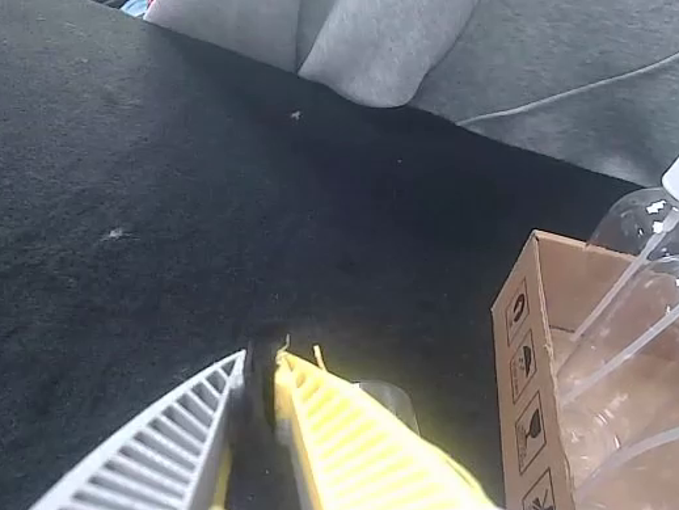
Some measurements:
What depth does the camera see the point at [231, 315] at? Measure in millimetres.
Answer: 273 mm
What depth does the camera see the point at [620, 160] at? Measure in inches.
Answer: 17.1 in
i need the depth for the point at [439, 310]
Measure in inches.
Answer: 12.1 in
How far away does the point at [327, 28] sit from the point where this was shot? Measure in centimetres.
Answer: 40.6 cm
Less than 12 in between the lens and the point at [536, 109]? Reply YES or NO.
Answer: NO
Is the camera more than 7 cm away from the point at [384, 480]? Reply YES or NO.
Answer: YES
